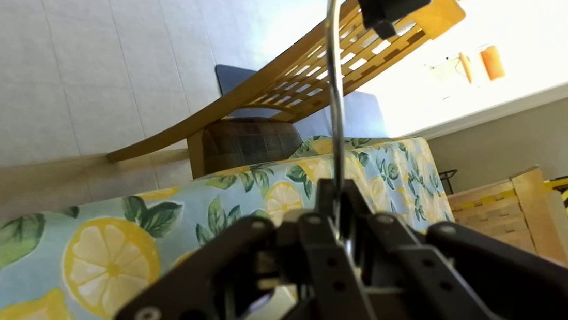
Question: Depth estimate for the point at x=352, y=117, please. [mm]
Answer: It's about 2558 mm away.

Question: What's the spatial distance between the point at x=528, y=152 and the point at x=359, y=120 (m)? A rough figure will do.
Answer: About 1.10 m.

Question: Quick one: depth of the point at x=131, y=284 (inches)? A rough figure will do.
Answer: Somewhere near 11 in.

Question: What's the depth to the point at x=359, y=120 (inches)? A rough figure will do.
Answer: Close to 104 in.

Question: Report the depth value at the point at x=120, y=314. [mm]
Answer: Estimated at 84 mm.

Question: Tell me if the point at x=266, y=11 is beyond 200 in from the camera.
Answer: No.

